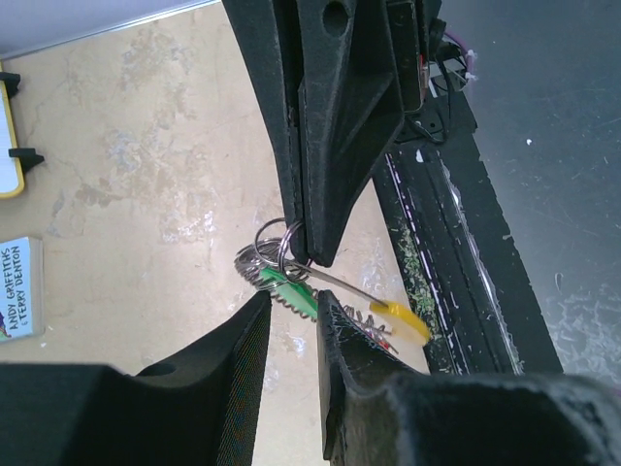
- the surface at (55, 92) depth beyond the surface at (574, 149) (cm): 12
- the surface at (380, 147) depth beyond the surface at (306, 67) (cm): 4
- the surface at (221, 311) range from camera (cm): 48
